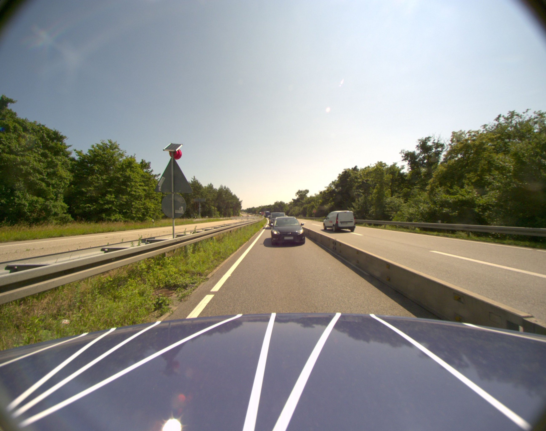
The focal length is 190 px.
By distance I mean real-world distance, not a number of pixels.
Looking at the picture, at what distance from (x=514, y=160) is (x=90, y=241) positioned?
935 inches

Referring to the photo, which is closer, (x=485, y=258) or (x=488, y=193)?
(x=485, y=258)

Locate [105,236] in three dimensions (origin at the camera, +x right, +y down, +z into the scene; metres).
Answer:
(-12.21, 1.36, 13.90)

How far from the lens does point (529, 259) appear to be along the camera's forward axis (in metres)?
6.29

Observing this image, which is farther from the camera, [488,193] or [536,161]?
[488,193]

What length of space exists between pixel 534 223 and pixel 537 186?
2.04 metres

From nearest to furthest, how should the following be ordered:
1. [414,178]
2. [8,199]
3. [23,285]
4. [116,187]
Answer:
[23,285] < [8,199] < [116,187] < [414,178]

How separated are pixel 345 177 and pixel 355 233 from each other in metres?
31.1

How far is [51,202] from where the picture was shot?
17228 millimetres

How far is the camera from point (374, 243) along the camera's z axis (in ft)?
34.1

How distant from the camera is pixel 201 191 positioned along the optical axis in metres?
68.9

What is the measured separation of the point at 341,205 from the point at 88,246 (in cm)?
4063

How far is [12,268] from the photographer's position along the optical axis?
510 centimetres

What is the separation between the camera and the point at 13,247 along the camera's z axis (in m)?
9.04

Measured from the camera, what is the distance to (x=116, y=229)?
17.7 metres

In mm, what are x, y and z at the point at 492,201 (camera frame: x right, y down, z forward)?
(11704, -859, 10268)

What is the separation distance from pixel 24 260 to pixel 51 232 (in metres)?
10.5

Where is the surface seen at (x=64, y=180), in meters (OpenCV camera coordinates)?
(-19.87, -3.51, 18.18)

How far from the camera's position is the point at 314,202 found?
7423 centimetres

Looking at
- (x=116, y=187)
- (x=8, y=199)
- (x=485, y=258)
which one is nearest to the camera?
(x=485, y=258)

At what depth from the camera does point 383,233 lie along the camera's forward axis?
48.9ft

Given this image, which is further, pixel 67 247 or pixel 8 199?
pixel 8 199

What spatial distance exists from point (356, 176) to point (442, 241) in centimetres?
2957
